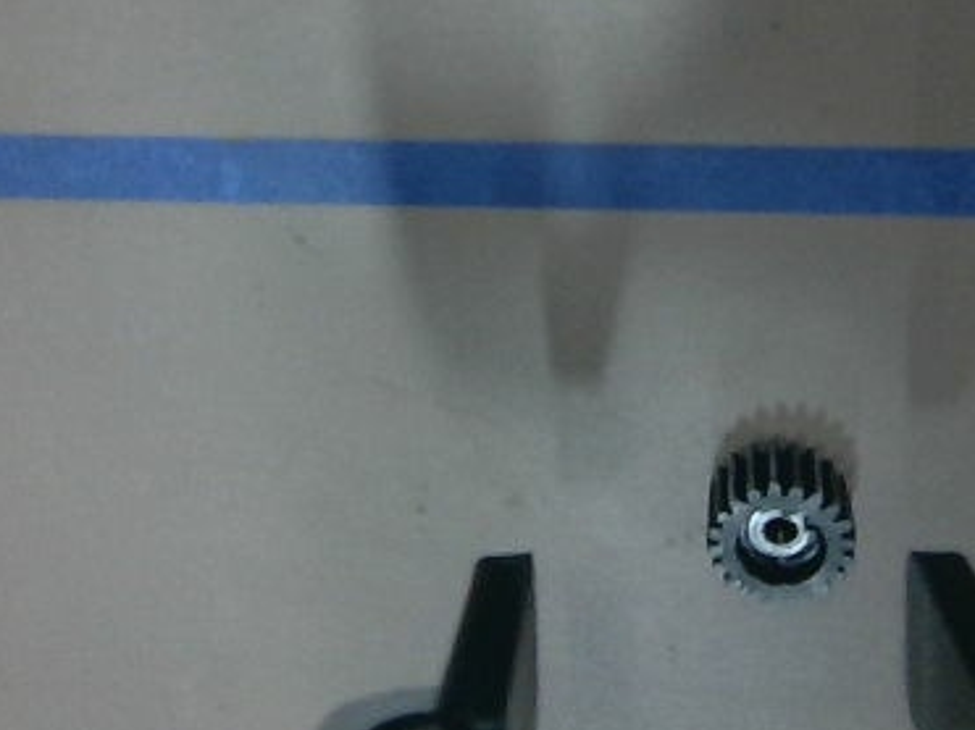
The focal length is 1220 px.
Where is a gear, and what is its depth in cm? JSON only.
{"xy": [779, 529], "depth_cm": 18.2}
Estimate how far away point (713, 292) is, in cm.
17.6
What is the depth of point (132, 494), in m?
0.196
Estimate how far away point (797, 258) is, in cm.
17.3
